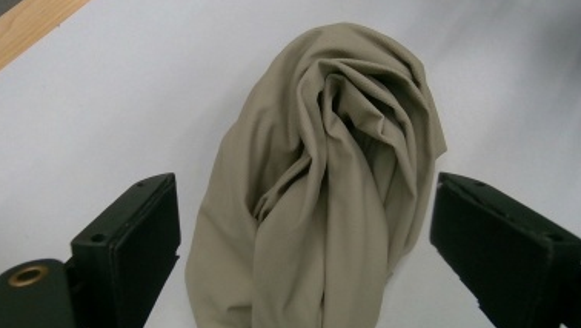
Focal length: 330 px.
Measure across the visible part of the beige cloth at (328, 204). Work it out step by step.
Physical size ≈ 13.4 cm
Edges: (214, 169), (417, 232)
Apparent size = √((417 − 214)² + (232 − 169)²) = 213 px
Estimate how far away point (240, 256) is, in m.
0.197
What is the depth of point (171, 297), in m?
0.234
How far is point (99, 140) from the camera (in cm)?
28.6
